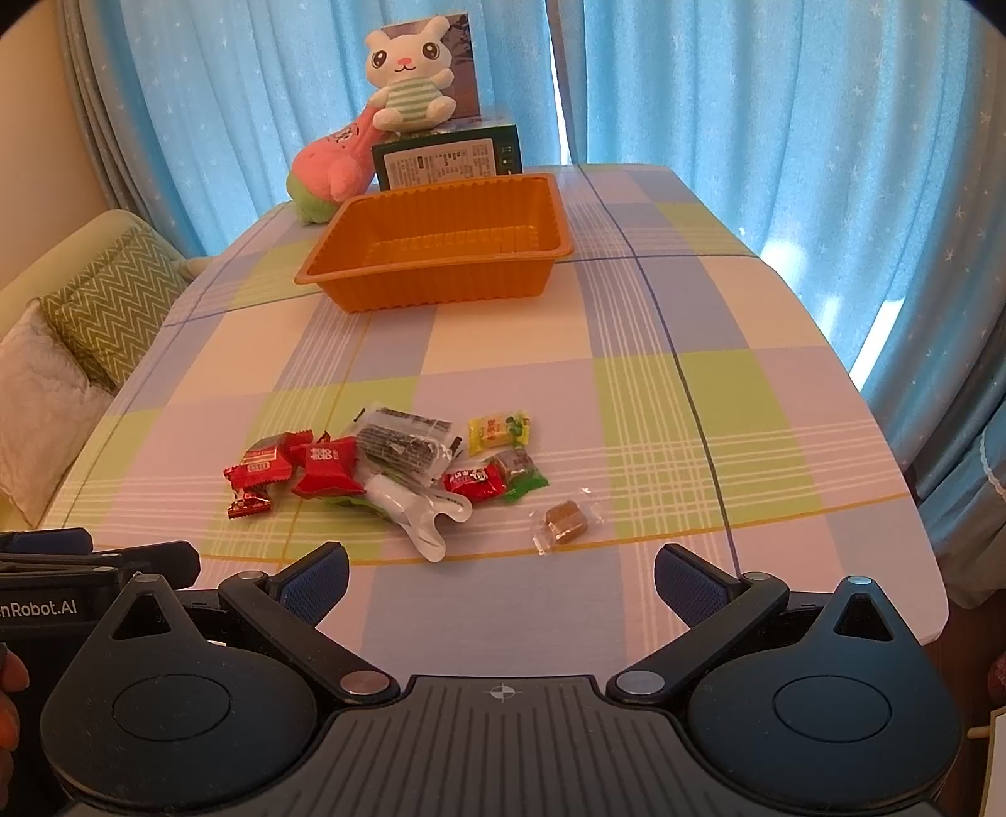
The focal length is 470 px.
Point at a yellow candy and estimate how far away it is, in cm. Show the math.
Position in the image: (499, 431)
Edges: (468, 438), (529, 426)
Apparent size = √((529 − 468)² + (438 − 426)²) = 62 px
Actual size ≈ 4.4 cm
Depth = focal length × actual size ÷ apparent size = 470 × 4.4 ÷ 62 = 33.4 cm
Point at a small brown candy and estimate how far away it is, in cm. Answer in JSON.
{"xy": [566, 520], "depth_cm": 27.6}
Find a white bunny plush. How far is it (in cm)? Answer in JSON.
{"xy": [409, 75], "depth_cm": 49.7}
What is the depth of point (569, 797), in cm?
3.8
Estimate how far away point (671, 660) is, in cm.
6.2
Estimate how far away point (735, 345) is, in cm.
38.1
